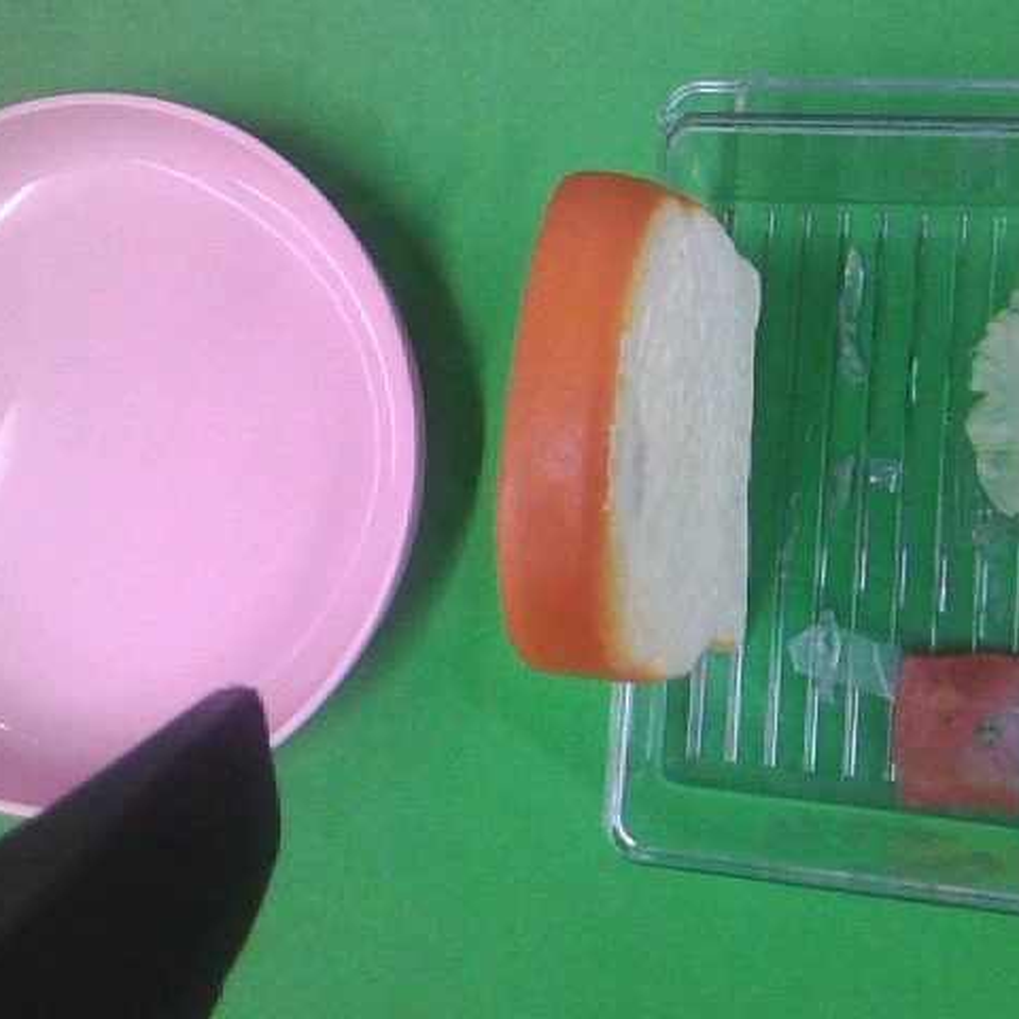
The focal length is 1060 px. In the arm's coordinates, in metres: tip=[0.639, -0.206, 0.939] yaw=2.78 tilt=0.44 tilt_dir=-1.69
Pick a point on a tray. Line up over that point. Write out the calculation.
Tray: pixel (890, 206)
Going straight down, the gripper lands at: (672, 660)
Error right in the image ≈ 0.058 m
Error up in the image ≈ 0.119 m
Image right, in the arm's axes = (cos(yaw), sin(yaw)) = (cos(2.78), sin(2.78)) = (-0.935, 0.354)
Image up, in the arm's axes = (-sin(yaw), cos(yaw)) = (-0.354, -0.935)
Move = error right × image right + error up × image up = 0.058 × (-0.935, 0.354) + 0.119 × (-0.354, -0.935) = (-0.096, -0.091) m
New position = tip + move = (0.639, -0.206) + (-0.096, -0.091) = (0.543, -0.297) m
Length of the move = √((-0.096)² + (-0.091)²) = 0.132 m
Lined up to begin with (within 0.02 m)? 0.132 ≥ 0.02, so no
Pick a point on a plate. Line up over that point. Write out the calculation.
Plate: pixel (187, 398)
Going straight down, the gripper lands at: (672, 660)
Error right in the image ≈ -0.152 m
Error up in the image ≈ 0.065 m
Image right, in the arm's axes = (cos(yaw), sin(yaw)) = (cos(2.78), sin(2.78)) = (-0.935, 0.354)
Image up, in the arm's axes = (-sin(yaw), cos(yaw)) = (-0.354, -0.935)
Move = error right × image right + error up × image up = -0.152 × (-0.935, 0.354) + 0.065 × (-0.354, -0.935) = (0.119, -0.115) m
New position = tip + move = (0.639, -0.206) + (0.119, -0.115) = (0.758, -0.321) m
Length of the move = √(0.119² + (-0.115)²) = 0.165 m
Lined up to begin with (within 0.02 m)? 0.165 ≥ 0.02, so no
